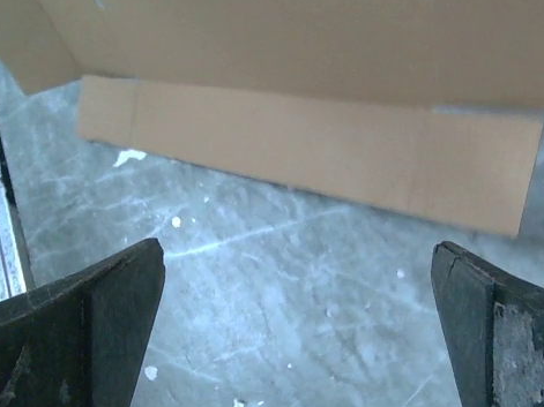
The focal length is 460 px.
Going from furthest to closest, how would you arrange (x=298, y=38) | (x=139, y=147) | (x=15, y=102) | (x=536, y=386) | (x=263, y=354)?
(x=15, y=102)
(x=139, y=147)
(x=263, y=354)
(x=298, y=38)
(x=536, y=386)

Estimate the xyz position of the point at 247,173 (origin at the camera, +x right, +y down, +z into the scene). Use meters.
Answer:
(-0.017, -0.021, 0.326)

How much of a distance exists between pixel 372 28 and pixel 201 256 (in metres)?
0.192

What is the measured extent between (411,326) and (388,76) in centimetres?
14.3

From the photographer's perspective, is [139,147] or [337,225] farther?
[139,147]

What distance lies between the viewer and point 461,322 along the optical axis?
0.115m

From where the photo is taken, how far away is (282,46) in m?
0.274

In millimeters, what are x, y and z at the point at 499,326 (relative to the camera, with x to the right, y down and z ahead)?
(47, 26, 91)

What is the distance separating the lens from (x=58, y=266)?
38.5cm

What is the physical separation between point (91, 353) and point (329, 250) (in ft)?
0.655

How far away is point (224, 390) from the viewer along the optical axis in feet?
0.956

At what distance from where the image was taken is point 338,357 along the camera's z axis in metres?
0.267

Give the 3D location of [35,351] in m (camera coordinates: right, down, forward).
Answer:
(-0.042, 0.027, 0.086)

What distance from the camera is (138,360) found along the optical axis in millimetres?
133

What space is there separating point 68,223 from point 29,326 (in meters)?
0.335

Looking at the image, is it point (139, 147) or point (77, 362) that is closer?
point (77, 362)

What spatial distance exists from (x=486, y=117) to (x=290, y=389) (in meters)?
0.191

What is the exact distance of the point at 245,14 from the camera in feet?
0.891

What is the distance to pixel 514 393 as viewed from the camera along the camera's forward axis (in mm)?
85

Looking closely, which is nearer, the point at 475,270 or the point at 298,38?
the point at 475,270

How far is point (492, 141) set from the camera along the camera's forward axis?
0.212m

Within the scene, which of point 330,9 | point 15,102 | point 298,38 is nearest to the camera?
point 330,9
